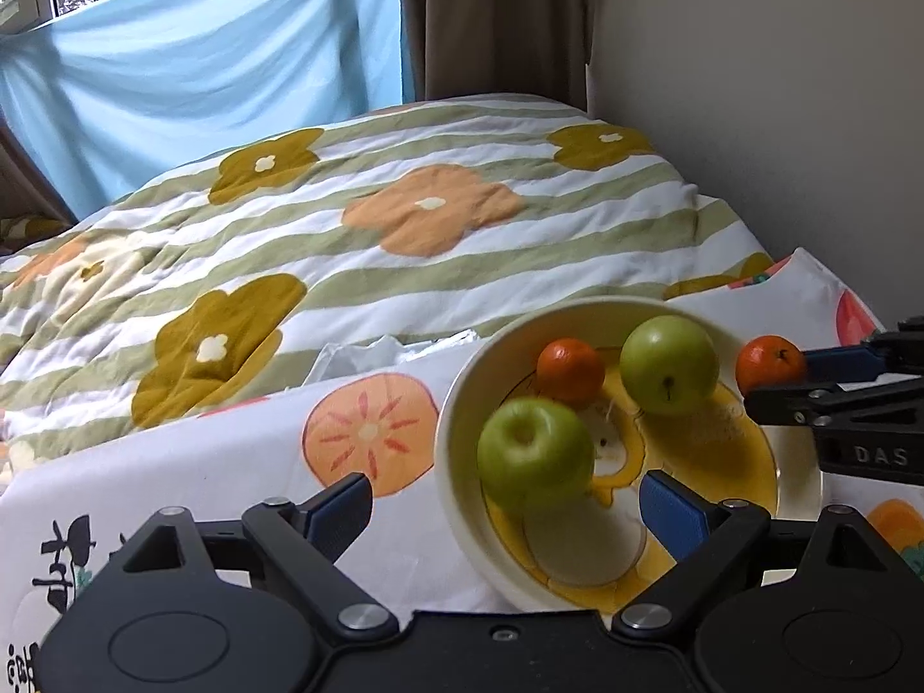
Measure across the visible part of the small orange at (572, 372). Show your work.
Actual span ≈ 3.7 cm
Edges: (537, 359), (602, 383)
Span in pixels = √((602 − 537)² + (383 − 359)²) = 69 px
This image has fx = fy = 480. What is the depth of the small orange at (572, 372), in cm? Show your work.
Distance = focal length × actual span / span in pixels = 480 × 3.7 / 69 = 25.7 cm
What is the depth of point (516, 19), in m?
1.08
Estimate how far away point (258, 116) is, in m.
1.13
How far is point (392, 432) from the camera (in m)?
0.26
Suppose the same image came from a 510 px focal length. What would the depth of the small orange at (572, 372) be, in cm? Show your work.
Distance = focal length × actual span / span in pixels = 510 × 3.7 / 69 = 27.3 cm
